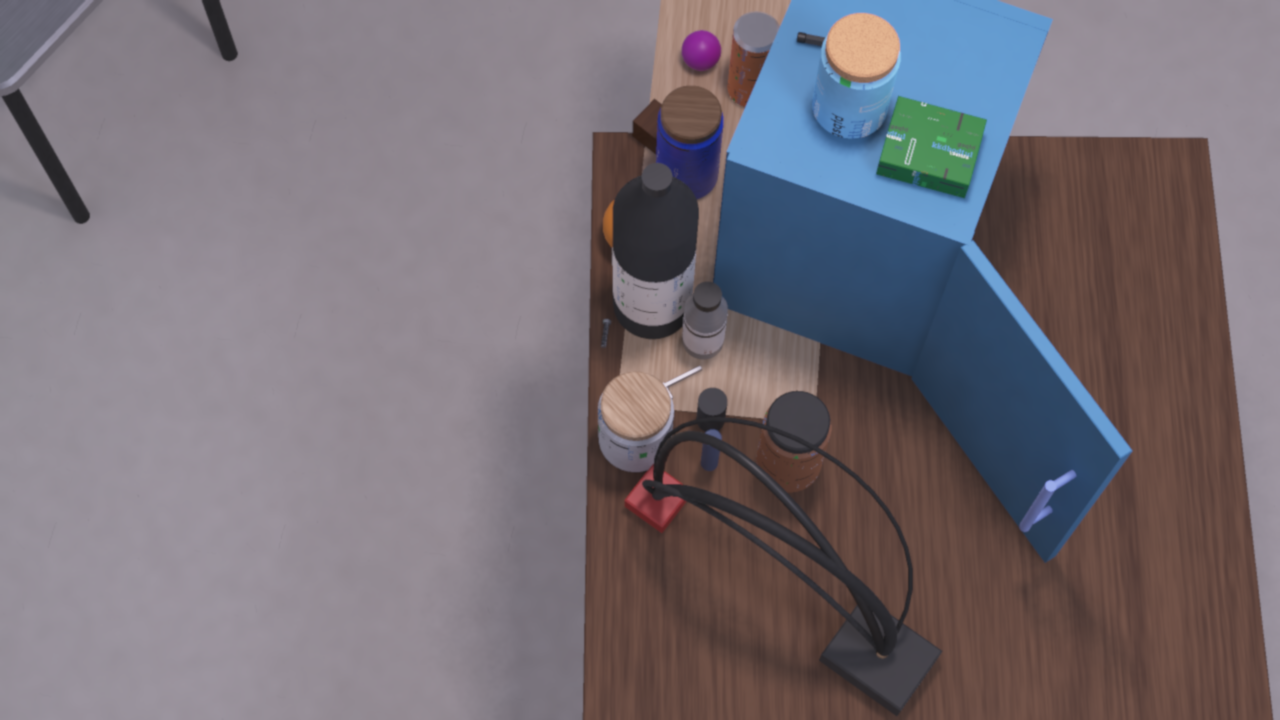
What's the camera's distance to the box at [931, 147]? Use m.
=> Roughly 1.9 m
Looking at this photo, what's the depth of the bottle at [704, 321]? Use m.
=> Roughly 2.1 m
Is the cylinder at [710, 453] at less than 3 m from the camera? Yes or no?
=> Yes
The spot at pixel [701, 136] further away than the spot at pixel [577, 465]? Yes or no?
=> No
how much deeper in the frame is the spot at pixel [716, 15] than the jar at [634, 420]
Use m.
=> Roughly 0.3 m
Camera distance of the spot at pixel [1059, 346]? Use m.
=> Roughly 2.2 m
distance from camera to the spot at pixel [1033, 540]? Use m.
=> Roughly 2.1 m
